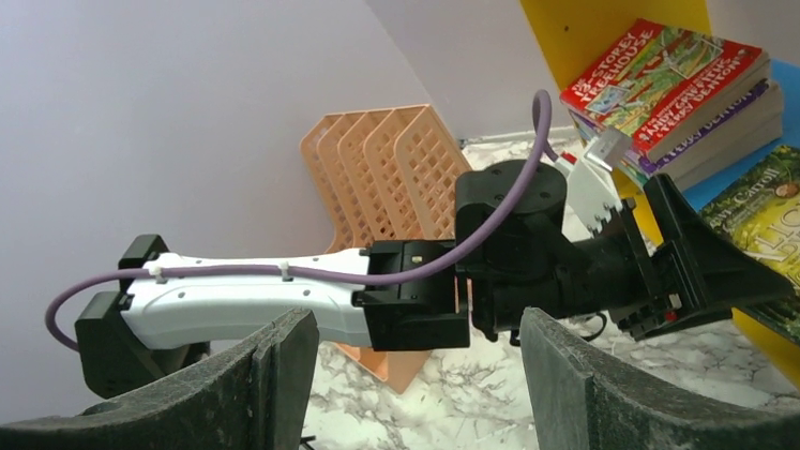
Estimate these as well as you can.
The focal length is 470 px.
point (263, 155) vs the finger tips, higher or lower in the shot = higher
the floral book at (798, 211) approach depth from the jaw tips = 18.4 cm
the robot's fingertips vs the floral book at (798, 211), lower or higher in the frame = lower
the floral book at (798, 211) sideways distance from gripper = 29.8 cm right
